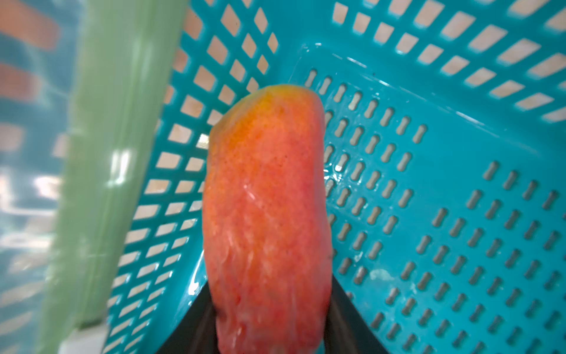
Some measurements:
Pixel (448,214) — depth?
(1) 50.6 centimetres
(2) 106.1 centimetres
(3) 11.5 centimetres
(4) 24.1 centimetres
(3)

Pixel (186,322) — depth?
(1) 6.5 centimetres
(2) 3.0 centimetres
(1)

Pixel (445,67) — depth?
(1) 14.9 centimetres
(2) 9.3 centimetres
(2)

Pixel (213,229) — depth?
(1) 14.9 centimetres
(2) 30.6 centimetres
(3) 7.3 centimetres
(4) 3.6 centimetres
(3)

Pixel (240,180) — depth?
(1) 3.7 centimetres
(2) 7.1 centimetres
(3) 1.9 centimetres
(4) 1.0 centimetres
(2)

